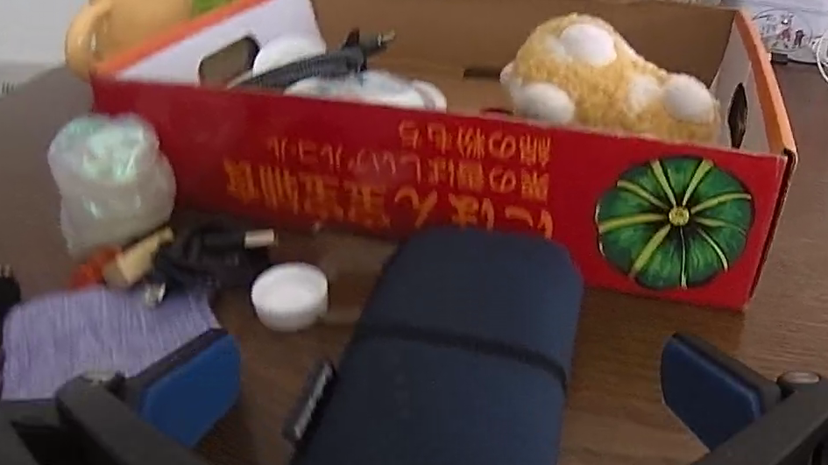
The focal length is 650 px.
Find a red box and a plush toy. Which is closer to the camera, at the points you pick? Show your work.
Red box: at (648, 215), depth ≈ 23.4 cm
Plush toy: at (575, 69), depth ≈ 27.4 cm
Compare the depths: 23.4 < 27.4
Answer: red box
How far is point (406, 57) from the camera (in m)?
0.49
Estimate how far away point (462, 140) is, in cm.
24.3
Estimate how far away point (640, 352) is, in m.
0.23
